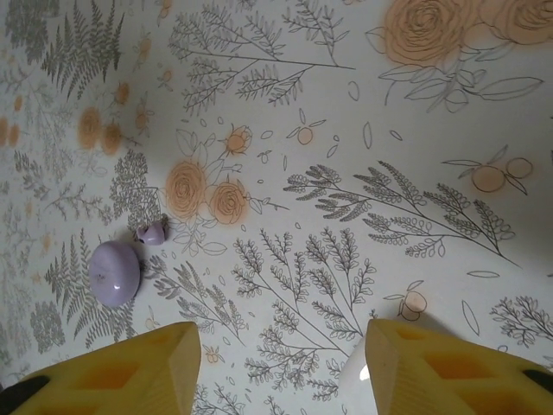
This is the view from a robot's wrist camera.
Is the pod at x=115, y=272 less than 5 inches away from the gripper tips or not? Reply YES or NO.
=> NO
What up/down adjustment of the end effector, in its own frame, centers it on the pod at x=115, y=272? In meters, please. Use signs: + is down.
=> +0.073
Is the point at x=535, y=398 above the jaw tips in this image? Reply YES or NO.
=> NO
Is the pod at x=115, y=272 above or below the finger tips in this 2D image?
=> above
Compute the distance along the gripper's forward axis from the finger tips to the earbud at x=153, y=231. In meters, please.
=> 0.137
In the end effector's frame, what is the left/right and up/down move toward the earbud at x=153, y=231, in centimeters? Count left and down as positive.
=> [+8.8, +4.3]
